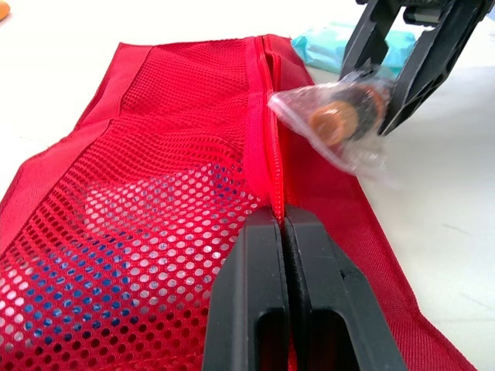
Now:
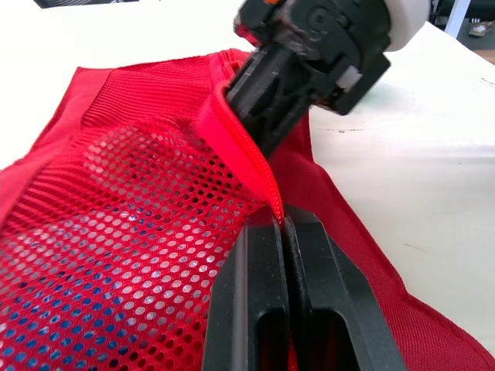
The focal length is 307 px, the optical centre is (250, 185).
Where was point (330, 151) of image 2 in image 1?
hidden
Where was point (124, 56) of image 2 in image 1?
[176, 34]
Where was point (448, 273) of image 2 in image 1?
out of view
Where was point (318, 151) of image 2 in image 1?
hidden
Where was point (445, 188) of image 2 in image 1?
out of view
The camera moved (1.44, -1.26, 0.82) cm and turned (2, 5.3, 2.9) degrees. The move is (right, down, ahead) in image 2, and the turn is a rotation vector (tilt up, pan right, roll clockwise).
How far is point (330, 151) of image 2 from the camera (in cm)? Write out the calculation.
Match in image 1: hidden, so can't triangulate
Depth by eye ≈ 20.4 cm
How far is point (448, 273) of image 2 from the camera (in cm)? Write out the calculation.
Match in image 1: out of view, so can't triangulate
Depth by eye ≈ 13.6 cm
